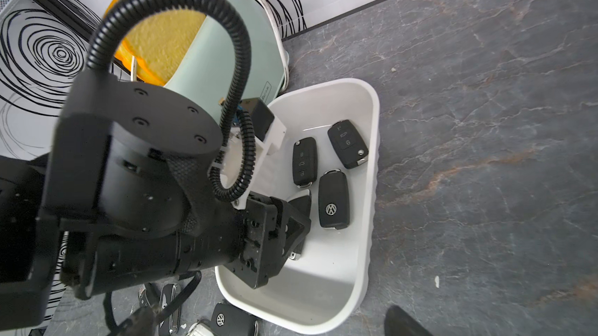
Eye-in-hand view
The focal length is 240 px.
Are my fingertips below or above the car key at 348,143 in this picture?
Below.
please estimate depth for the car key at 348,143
Around 287 mm.
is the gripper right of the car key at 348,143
No.
